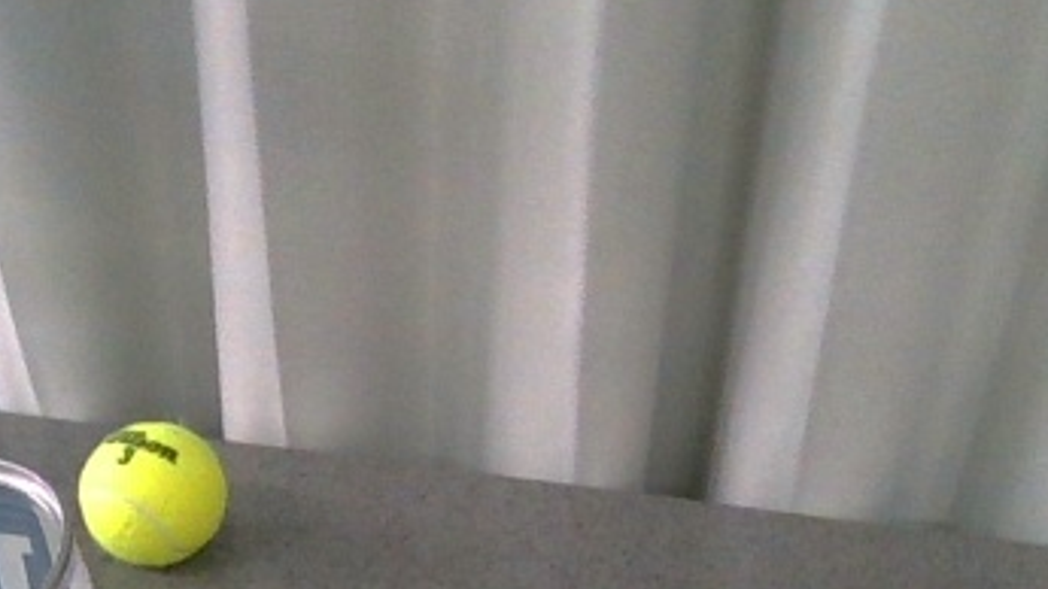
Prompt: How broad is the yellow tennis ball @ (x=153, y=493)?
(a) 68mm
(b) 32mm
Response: a

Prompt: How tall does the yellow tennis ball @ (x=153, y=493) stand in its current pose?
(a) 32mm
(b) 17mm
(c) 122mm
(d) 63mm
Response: d

